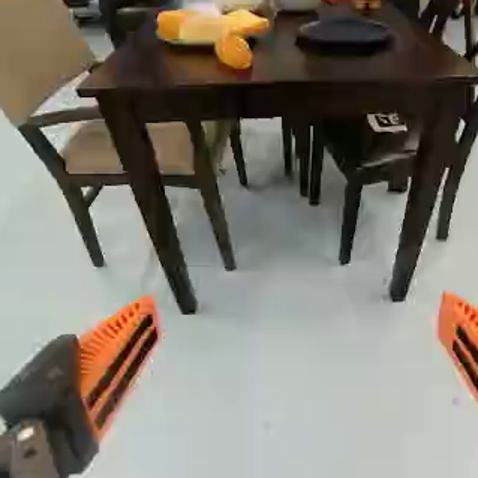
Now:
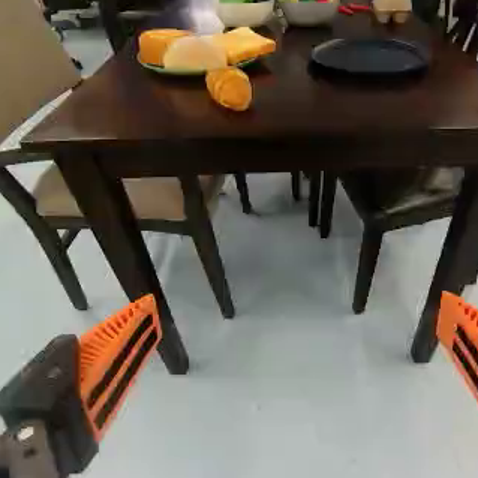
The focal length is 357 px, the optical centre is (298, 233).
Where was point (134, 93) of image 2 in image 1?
[157, 59]
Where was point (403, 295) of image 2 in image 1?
[384, 250]
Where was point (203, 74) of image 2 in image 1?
[212, 44]
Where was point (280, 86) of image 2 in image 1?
[274, 54]
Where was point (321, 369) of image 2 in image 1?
[312, 308]
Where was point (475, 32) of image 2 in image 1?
[439, 17]
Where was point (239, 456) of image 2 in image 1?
[242, 374]
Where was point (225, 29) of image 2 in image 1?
[224, 13]
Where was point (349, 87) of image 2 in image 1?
[329, 54]
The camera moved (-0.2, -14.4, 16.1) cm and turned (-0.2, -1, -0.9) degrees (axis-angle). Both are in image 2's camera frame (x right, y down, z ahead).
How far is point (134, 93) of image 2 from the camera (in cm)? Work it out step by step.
Same point in image 1: (157, 59)
Lens distortion: small
Corrected for the turn = (157, 59) rotated by (0.2, 1, 0.9) degrees = (167, 56)
Shift in y = 56 - 93 = -37 px
Pixels from centre = 56 - 233 = -177 px
Depth = (focal length * move down - pixels from centre * move ahead) / shift = (357 * (-14.4) - (-177) * 16.1) / (-37) = (-5140.8 - (-2849.7)) / (-37) = -2291.1 / (-37) = 61.9 cm
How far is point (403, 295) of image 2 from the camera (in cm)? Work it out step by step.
Same point in image 1: (384, 250)
Lens distortion: small
Corrected for the turn = (384, 250) rotated by (0.2, 1, 0.9) degrees = (390, 250)
Shift in y = 250 - 295 = -45 px
Pixels from centre = 250 - 233 = 17 px
Depth = (focal length * move down - pixels from centre * move ahead) / shift = (357 * (-14.4) - 17 * 16.1) / (-45) = (-5140.8 - 273.7) / (-45) = -5414.5 / (-45) = 120.3 cm
